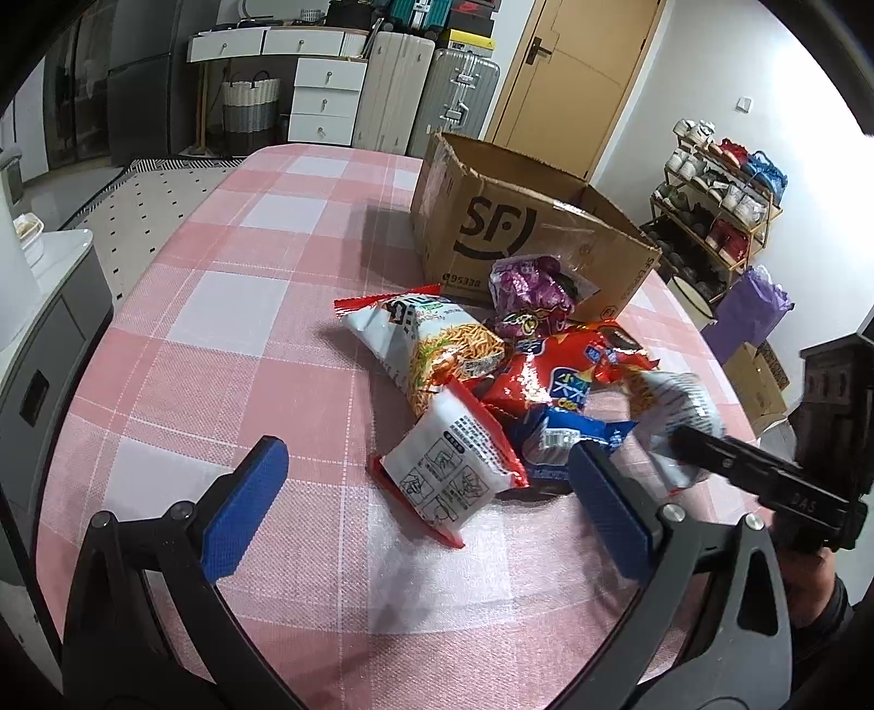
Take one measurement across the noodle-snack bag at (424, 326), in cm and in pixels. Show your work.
True size ~ 6.7 cm
Edges: (381, 361), (455, 303)
Apparent size = sqrt((455 - 381)**2 + (361 - 303)**2) = 94 px
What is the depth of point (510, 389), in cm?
20.4
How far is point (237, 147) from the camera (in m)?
1.527
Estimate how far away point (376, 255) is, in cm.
35.0
